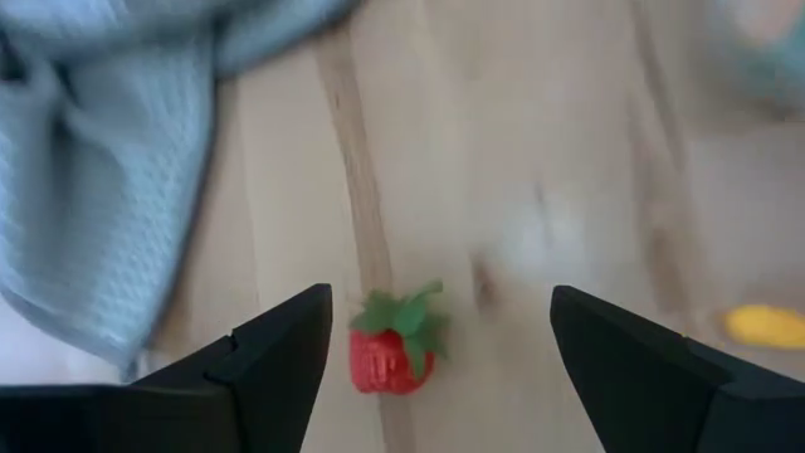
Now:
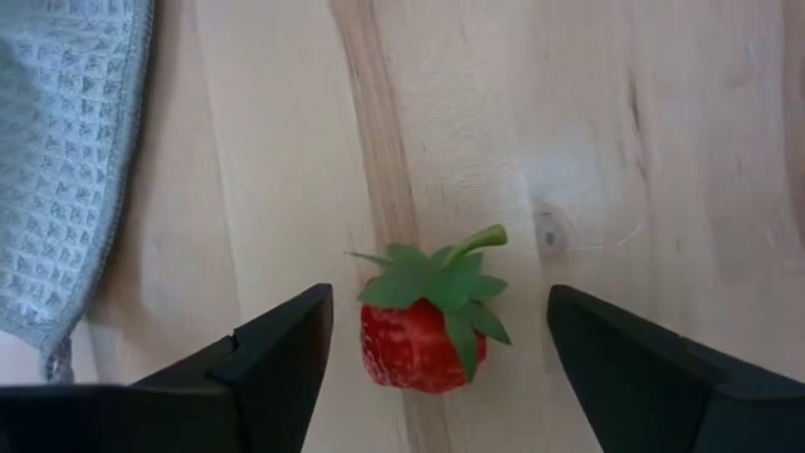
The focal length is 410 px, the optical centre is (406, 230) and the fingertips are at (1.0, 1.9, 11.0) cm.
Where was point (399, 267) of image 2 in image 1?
[375, 307]
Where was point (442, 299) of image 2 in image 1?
[402, 328]
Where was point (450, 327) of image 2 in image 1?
[407, 348]
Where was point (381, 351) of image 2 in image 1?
[362, 365]
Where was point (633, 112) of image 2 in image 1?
[539, 205]
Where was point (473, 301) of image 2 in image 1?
[423, 330]
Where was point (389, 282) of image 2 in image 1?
[368, 317]
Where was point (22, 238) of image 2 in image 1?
[103, 284]
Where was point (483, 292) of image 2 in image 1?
[430, 324]
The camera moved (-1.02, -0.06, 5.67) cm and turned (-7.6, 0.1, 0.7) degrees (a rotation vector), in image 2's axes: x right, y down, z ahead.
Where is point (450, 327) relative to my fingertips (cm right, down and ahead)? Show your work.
Same point in image 1: (407, 348)
Lens distortion: small
Without the rotation = (407, 348) rotated by (7.6, -0.1, -0.7) degrees = (407, 291)
Disparity in x = 407 - 450 = -43 px
Pixels from centre = 407 - 406 = 1 px
Depth = (focal length · move right - pixels from centre · move ahead) / disparity = (410 · (-1.02) - 1 · 5.67) / (-43) = (-418.2 - 5.67) / (-43) = -423.87 / (-43) = 9.9 cm
Right of the camera = (x - centre x) · depth / focal length = (450 - 406) · 9.9 / 410 = 1.1 cm
Down from the camera = (y - centre y) · depth / focal length = (327 - 230) · 9.9 / 410 = 2.3 cm
Offset = (right, down, depth) - fingertips = (1.1, 2.3, 9.9) - (1.0, 1.9, 11.0) = (0.1, 0.4, -1.1) cm
Would closing now pinch that exact spot? yes
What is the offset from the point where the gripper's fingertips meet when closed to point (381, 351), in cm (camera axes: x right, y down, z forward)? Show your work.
Same point in image 1: (362, 365)
Lens distortion: small
Without the rotation = (362, 365) rotated by (7.6, -0.1, -0.7) degrees = (364, 307)
Disparity in y = 307 - 351 = -44 px
Pixels from centre = 307 - 230 = 77 px
Depth = (focal length · move down - pixels from centre · move ahead) / disparity = (410 · (-0.06) - 77 · 5.67) / (-44) = (-24.6 - 436.59) / (-44) = -461.19 / (-44) = 10.5 cm
Right of the camera = (x - centre x) · depth / focal length = (381 - 406) · 10.5 / 410 = -0.6 cm
Down from the camera = (y - centre y) · depth / focal length = (351 - 230) · 10.5 / 410 = 3.1 cm
Offset = (right, down, depth) - fingertips = (-0.6, 3.1, 10.5) - (1.0, 1.9, 11.0) = (-1.6, 1.2, -0.5) cm
Would closing now pinch that exact spot? yes
